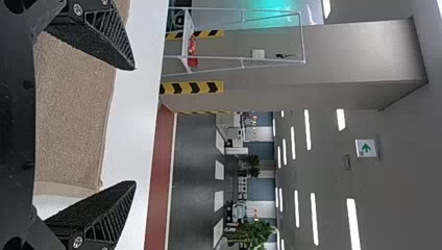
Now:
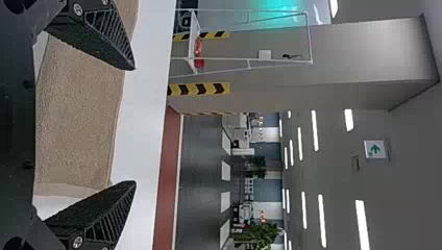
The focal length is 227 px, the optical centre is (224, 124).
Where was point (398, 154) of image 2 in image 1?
[388, 153]
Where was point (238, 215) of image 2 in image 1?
[231, 214]
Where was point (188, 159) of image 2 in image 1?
[181, 159]
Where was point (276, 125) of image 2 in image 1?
[270, 124]
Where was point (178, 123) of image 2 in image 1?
[171, 122]
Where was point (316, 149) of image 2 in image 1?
[309, 148]
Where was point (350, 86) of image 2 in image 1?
[342, 86]
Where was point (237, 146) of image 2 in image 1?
[230, 145]
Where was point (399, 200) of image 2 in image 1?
[389, 198]
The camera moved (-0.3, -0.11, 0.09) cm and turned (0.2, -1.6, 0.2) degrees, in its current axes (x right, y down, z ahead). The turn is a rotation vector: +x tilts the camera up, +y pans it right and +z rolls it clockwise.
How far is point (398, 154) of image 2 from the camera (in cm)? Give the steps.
Same point in image 1: (388, 153)
Lens distortion: small
With the camera's turn undone = (388, 153) rotated by (-0.2, 1.6, -0.2) degrees = (398, 154)
Shift in x = 398 - 398 = 0 px, too small to triangulate
Depth ≈ 261.2 cm
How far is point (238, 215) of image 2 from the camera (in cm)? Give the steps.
Same point in image 1: (231, 214)
Lens distortion: small
With the camera's turn undone = (231, 214) rotated by (-0.2, 1.6, -0.2) degrees = (238, 215)
Shift in x = 238 - 238 = 0 px, too small to triangulate
Depth ≈ 897.2 cm
